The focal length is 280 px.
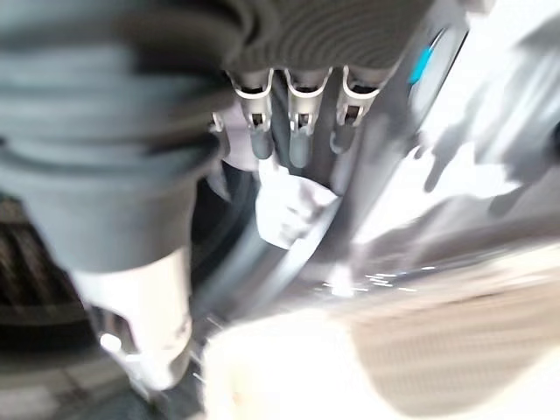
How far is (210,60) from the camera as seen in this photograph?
0.06m

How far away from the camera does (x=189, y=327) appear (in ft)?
0.38

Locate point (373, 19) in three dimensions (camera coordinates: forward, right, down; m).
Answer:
(0.061, 0.024, -0.045)

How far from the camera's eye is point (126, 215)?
0.07 metres

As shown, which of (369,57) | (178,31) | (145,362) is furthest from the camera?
(145,362)

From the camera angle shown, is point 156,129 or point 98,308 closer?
point 156,129

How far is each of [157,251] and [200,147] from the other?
0.03 metres

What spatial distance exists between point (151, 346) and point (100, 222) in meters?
0.06

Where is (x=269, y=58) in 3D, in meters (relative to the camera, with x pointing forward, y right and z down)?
(0.068, 0.001, -0.041)

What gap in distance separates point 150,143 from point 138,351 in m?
0.08

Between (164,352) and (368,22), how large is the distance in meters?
0.12

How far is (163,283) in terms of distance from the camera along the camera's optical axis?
0.09m

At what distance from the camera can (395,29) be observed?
0.07 meters

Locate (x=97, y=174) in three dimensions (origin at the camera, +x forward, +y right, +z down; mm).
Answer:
(59, -36, -10)

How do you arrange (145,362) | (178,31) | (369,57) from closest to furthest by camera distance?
1. (178,31)
2. (369,57)
3. (145,362)

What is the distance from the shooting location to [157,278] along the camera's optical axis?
0.09 meters

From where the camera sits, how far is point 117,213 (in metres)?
0.07

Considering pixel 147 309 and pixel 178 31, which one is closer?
pixel 178 31

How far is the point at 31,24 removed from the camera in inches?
1.67

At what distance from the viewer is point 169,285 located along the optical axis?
0.09m

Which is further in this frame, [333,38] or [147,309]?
[147,309]

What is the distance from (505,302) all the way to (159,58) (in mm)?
288

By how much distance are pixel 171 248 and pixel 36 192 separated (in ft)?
0.11
